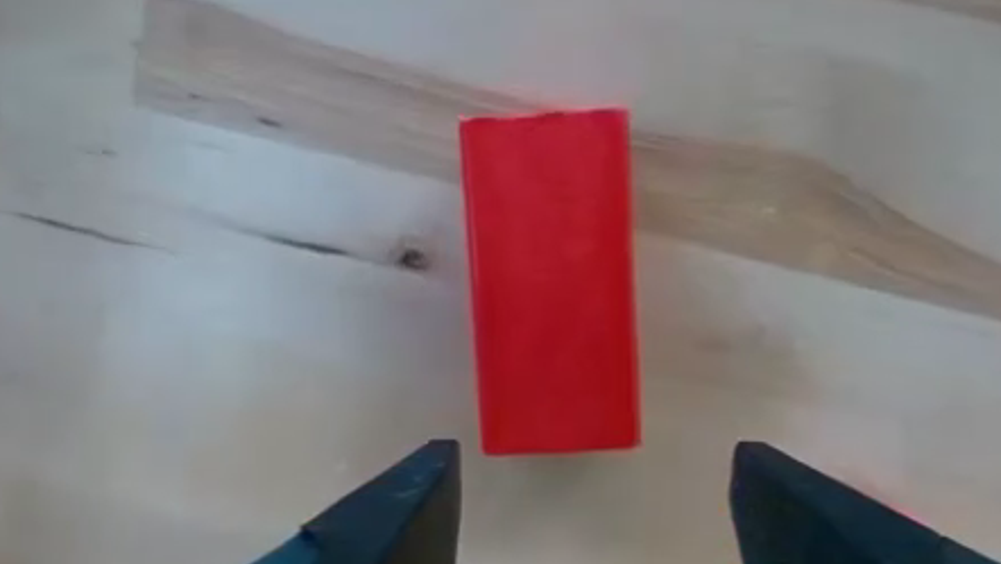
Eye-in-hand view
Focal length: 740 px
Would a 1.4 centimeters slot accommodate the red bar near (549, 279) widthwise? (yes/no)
no
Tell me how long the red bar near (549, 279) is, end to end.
5.9 centimeters
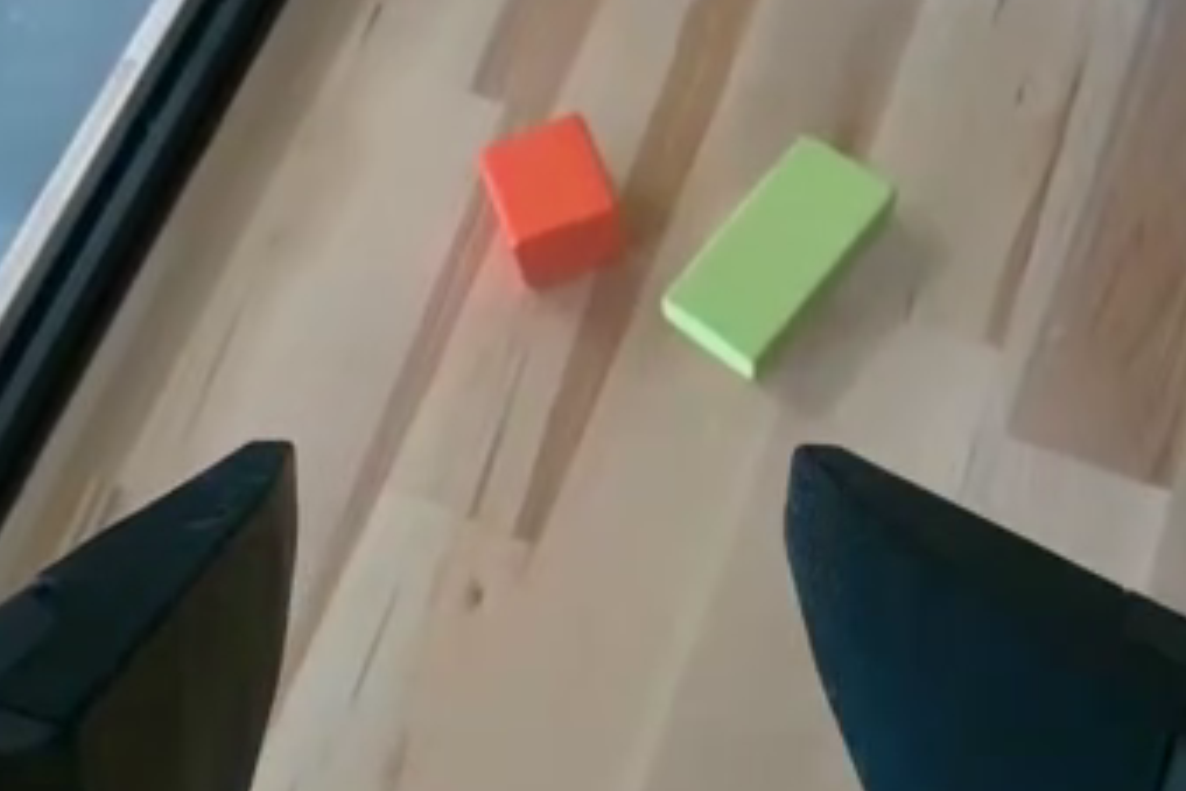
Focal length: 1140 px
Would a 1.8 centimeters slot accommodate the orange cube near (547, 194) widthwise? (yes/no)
no
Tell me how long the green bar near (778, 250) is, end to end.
6.2 centimeters
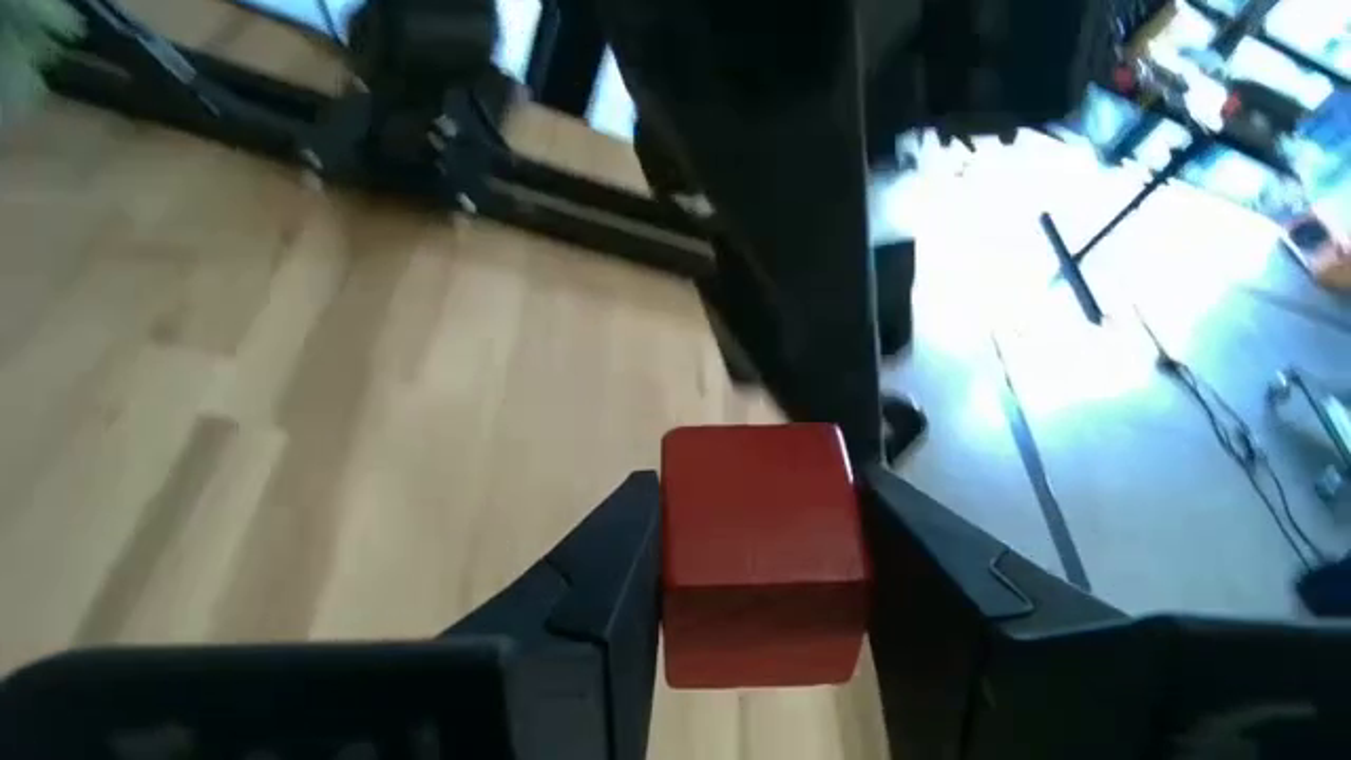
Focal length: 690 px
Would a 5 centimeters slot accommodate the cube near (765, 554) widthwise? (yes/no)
yes
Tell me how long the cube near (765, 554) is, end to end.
3.8 centimeters
